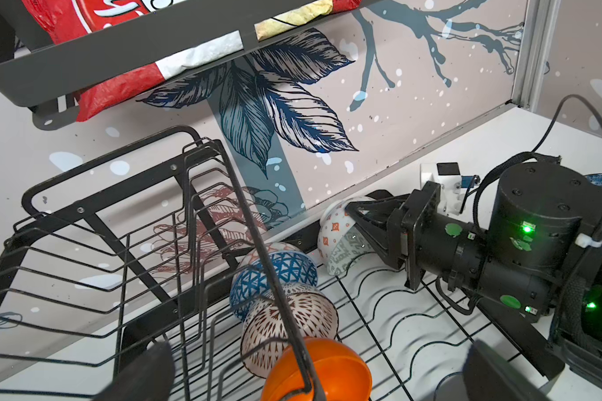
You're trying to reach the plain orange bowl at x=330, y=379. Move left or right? Right
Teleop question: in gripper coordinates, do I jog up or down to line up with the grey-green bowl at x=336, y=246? Down
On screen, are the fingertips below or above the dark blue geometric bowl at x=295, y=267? Below
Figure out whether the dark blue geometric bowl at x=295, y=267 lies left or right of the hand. Left
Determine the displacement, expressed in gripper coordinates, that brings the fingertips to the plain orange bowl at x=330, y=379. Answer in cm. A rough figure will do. Right by 2 cm; down by 21 cm; forward by 12 cm
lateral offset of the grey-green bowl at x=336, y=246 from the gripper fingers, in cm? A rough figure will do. Right by 3 cm
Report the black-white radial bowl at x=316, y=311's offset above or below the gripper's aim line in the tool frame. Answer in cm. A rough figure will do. Down by 18 cm
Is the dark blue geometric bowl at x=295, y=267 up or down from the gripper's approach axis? Down
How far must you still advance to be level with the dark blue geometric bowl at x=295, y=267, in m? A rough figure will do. 0.23 m
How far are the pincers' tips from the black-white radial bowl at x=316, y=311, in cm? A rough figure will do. 25 cm
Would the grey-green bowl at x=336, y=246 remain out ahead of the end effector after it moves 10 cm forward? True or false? True
